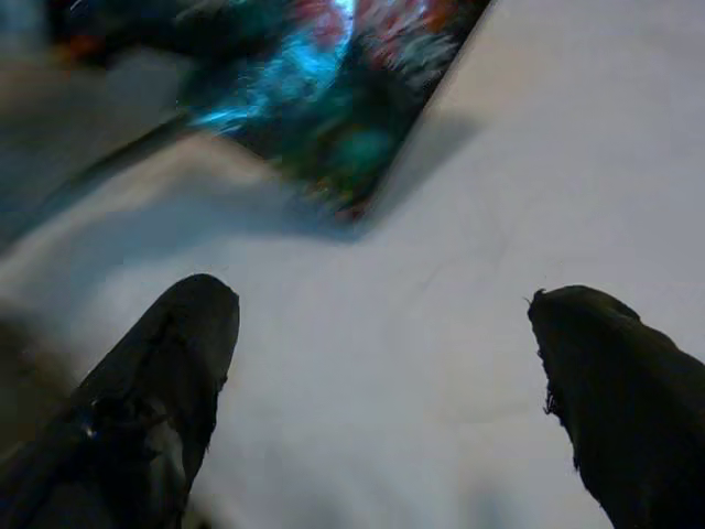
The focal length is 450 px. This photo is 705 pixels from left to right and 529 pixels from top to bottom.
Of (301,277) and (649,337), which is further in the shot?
(301,277)

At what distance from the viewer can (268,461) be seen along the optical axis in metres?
0.267

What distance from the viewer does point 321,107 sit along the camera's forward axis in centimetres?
30.5

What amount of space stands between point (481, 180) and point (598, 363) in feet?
1.024

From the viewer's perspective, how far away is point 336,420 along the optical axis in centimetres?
26.1

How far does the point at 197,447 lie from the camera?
75mm

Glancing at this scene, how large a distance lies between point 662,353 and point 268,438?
24.2 centimetres

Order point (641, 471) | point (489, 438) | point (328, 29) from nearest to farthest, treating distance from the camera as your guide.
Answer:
1. point (641, 471)
2. point (489, 438)
3. point (328, 29)

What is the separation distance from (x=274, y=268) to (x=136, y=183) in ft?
0.546

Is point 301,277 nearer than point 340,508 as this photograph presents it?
No

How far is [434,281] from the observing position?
12.11 inches

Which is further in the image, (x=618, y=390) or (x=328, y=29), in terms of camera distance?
(x=328, y=29)

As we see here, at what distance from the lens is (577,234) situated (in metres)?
0.328

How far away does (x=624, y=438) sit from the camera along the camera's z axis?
0.070 metres

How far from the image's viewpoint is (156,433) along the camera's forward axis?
2.52 inches

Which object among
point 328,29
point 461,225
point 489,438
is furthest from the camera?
point 461,225

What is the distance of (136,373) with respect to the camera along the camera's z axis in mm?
65

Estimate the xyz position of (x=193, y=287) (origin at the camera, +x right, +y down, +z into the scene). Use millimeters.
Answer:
(-34, 5, 94)

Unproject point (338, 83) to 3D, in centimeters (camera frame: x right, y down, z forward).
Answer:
(-0.9, -11.9, 29.9)

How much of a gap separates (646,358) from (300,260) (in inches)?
10.64

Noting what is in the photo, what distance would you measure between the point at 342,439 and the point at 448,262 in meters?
0.139

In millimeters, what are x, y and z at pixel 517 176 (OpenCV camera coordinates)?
(136, -70, 372)

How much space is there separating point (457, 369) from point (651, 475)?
206 millimetres
